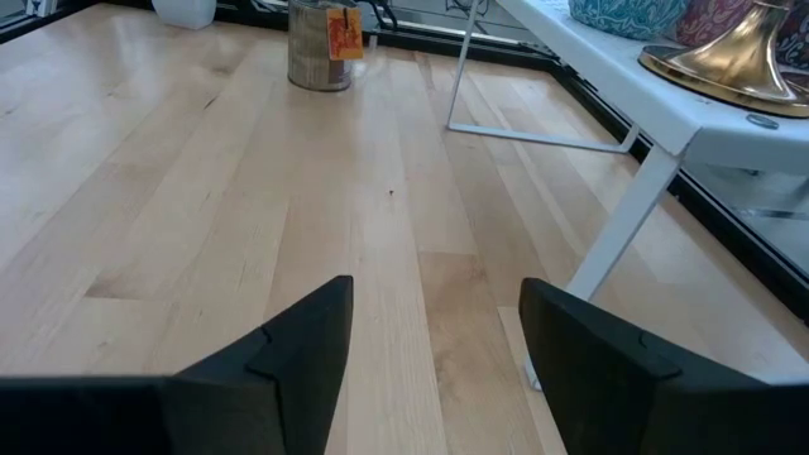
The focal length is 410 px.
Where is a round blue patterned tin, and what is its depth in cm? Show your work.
Position in the image: (647, 23)
Opposite edges: (578, 20), (676, 20)
Apparent size = 676 - 578 = 98 px
True size ~ 5.0 cm
Distance from the camera = focal length * true size / apparent size = 410 * 5.0 / 98 = 20.9 cm
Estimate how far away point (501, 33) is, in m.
0.748
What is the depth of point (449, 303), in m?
0.255
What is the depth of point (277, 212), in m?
0.295
